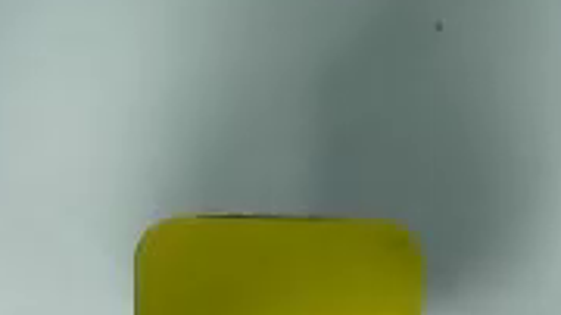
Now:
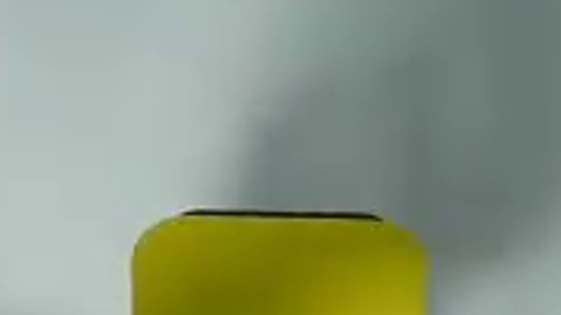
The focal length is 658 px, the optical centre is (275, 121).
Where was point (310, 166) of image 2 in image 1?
out of view
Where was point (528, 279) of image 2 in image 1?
out of view
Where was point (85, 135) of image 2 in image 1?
out of view
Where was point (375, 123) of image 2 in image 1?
out of view
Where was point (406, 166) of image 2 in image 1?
out of view
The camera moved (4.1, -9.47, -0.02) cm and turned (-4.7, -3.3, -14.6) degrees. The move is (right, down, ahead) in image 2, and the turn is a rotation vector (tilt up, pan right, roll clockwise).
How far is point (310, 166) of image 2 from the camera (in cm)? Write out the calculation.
Match in image 1: out of view, so can't triangulate
Estimated depth: about 17.5 cm
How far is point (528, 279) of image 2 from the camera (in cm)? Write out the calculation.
Match in image 1: out of view, so can't triangulate
Estimated depth: about 17.1 cm
